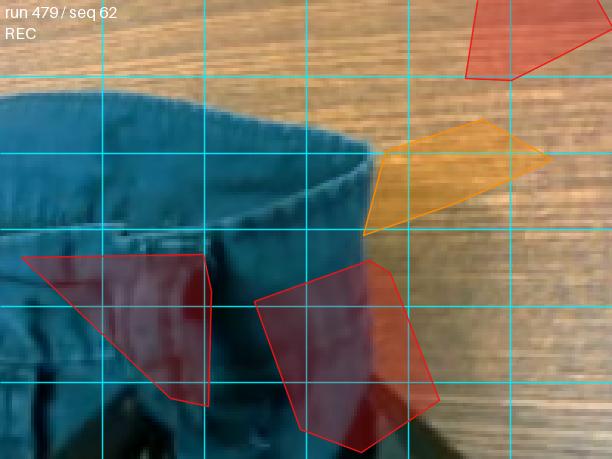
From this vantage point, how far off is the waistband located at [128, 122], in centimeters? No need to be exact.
13
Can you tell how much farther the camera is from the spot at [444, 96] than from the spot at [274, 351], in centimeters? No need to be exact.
2
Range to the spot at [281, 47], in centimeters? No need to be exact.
14
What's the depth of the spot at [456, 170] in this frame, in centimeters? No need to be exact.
12
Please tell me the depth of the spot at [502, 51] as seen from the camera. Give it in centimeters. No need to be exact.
12
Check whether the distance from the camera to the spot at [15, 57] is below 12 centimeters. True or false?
false
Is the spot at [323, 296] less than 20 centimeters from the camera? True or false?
true
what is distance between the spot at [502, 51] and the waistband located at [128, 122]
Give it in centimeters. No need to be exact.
10
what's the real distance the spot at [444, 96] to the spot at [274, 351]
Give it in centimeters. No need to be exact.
8
